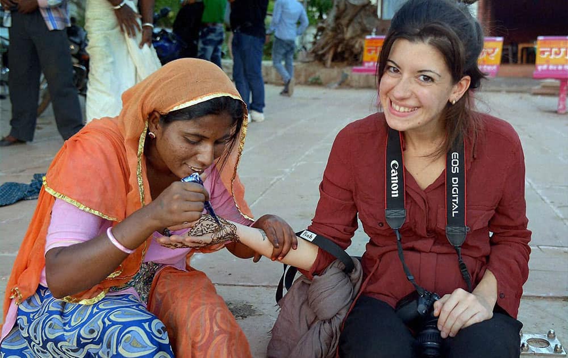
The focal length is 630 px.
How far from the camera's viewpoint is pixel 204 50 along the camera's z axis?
7320 millimetres

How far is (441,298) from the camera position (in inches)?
74.9

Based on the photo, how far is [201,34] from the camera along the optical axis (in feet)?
24.0

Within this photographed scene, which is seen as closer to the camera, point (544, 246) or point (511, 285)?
point (511, 285)

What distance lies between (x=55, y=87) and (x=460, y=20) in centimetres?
412

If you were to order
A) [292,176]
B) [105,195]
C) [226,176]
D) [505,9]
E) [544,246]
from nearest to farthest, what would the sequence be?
[105,195] < [226,176] < [544,246] < [292,176] < [505,9]

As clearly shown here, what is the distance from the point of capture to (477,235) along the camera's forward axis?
2.04 m

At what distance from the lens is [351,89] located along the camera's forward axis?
468 inches

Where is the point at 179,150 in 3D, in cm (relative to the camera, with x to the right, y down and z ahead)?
(-30, -8, 181)

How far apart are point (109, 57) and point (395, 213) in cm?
349

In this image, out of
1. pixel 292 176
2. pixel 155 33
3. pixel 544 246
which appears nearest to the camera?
pixel 544 246

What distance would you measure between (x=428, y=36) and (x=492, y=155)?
434 mm

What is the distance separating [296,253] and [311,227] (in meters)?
0.12

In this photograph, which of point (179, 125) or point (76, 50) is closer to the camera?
point (179, 125)

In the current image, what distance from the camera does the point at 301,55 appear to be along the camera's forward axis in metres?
14.8

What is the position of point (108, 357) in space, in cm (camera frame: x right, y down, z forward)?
(-47, 48, 168)

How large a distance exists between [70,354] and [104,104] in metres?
3.39

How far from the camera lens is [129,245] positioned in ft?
5.31

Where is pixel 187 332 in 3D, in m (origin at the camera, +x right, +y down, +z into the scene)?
(-0.28, 0.45, 1.84)

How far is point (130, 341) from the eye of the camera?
5.45 feet

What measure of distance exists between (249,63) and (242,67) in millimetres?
131

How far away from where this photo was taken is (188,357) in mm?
1814

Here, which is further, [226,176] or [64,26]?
[64,26]
